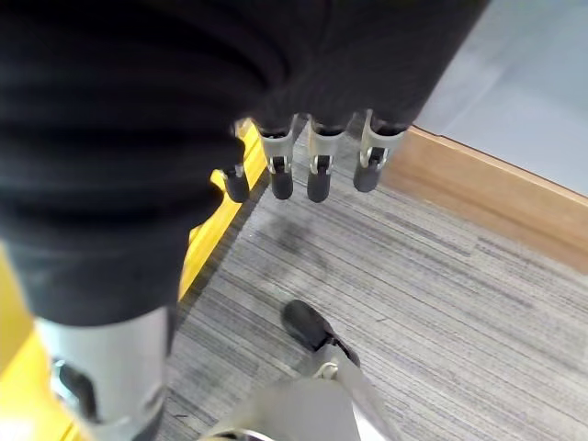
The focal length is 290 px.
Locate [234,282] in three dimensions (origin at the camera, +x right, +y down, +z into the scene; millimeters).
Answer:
(-90, 92, 574)

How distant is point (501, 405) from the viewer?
0.501 metres

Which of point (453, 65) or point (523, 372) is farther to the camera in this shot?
point (523, 372)

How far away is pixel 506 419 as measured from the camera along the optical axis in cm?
49.7

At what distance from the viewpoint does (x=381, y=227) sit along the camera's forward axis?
571 mm

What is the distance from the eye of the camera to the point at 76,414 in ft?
0.211

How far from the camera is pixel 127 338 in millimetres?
62

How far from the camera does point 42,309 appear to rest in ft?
0.187

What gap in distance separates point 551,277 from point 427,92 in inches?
25.84

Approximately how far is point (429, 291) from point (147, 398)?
57.4 centimetres

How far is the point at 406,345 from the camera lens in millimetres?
526

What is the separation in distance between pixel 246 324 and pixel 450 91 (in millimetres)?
495

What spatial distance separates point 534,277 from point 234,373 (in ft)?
1.942

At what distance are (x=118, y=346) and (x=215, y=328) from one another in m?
0.532

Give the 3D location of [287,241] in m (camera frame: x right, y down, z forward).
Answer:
(0.014, 0.010, 0.580)

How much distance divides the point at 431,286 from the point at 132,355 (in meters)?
0.585

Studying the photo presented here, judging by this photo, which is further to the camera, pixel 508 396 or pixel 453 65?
pixel 508 396

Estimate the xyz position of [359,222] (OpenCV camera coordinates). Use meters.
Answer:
(0.159, -0.027, 0.575)

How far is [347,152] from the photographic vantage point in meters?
0.611

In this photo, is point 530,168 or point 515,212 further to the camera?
point 515,212

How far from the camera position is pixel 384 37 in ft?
0.223
